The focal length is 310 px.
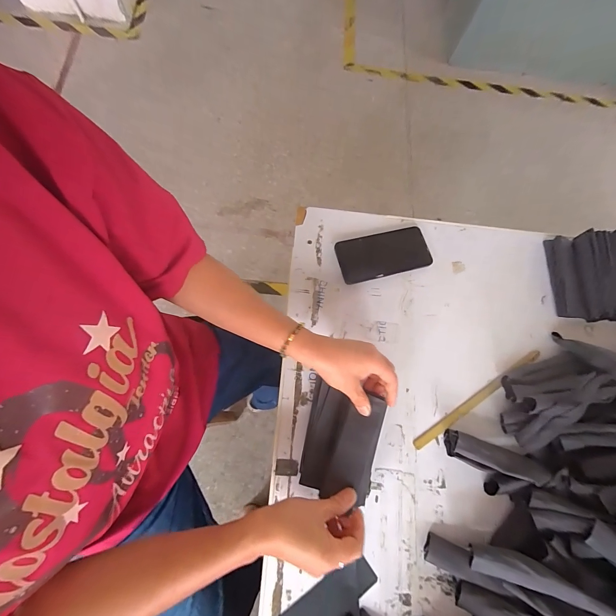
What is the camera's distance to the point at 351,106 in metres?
1.77

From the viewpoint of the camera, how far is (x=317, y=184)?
1448 millimetres

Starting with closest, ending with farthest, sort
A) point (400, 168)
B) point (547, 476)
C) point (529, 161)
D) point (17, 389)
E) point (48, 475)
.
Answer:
point (17, 389), point (48, 475), point (547, 476), point (400, 168), point (529, 161)

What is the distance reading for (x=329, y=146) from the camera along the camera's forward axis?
1.54 metres

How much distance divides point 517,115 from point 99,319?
91.31 inches

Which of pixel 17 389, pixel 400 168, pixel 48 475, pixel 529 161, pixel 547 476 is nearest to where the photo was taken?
pixel 17 389

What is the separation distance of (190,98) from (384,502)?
6.689ft

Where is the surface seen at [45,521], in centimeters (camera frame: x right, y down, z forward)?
(-19.3, 15.7, 22.9)

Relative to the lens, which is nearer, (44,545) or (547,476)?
(44,545)

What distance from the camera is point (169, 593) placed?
31.1cm

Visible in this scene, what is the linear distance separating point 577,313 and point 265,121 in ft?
5.49

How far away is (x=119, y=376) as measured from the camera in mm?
272

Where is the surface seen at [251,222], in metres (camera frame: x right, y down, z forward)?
(-0.258, -0.389, 1.414)

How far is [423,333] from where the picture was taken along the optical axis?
1.717 feet

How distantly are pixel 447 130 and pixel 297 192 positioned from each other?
99.3 cm

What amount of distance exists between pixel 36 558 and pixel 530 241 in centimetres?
77.9

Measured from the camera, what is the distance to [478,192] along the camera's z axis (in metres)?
1.65

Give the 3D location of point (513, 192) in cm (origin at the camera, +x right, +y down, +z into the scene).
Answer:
(108.6, -61.3, 164.5)

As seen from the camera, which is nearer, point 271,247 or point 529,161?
point 271,247

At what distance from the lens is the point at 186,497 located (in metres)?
0.59

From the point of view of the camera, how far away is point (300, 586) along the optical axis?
1.355 ft

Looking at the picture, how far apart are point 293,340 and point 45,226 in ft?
0.86

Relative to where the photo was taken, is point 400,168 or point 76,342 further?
point 400,168
